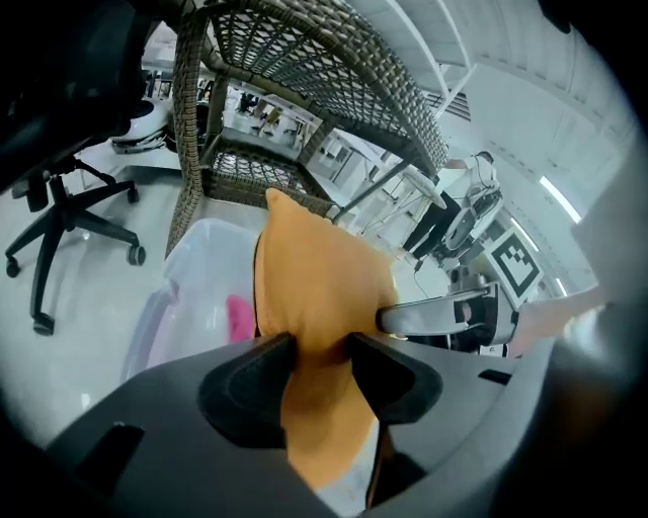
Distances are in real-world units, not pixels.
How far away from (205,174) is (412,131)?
402 mm

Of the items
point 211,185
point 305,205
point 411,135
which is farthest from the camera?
point 305,205

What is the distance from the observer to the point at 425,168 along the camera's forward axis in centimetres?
30.0

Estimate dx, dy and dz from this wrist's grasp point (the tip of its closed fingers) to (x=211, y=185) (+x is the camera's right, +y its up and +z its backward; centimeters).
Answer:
(-23.2, 20.4, -14.5)

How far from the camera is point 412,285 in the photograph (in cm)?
135.3

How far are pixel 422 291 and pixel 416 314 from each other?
1662 mm

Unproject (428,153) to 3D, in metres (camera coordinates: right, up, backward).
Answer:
(0.230, 0.225, -0.244)

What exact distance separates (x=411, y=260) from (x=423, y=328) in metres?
1.856

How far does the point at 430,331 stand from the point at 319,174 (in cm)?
173.6

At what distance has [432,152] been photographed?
0.246 meters

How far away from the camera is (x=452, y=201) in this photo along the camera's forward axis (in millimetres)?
1197

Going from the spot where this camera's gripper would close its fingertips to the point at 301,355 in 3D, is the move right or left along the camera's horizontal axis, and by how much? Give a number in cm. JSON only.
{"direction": "left", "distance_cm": 2.1}

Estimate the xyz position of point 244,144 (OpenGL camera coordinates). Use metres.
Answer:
(-0.292, 0.442, -0.468)

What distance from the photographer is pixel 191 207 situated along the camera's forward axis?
240 mm

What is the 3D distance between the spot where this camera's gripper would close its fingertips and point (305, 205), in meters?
0.360

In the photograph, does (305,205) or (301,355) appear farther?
(305,205)

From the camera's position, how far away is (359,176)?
1.439 meters

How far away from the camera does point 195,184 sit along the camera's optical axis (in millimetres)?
228

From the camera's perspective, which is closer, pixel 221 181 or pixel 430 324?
pixel 430 324

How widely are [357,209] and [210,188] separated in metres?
1.224

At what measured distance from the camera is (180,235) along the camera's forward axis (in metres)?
0.251

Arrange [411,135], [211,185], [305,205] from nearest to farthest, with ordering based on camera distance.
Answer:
[411,135]
[211,185]
[305,205]

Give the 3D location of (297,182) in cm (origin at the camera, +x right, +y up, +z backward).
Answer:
(-8.7, 28.4, -52.8)

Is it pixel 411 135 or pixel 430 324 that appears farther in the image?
pixel 411 135

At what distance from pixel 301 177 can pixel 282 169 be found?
80mm

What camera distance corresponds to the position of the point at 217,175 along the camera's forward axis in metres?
0.248
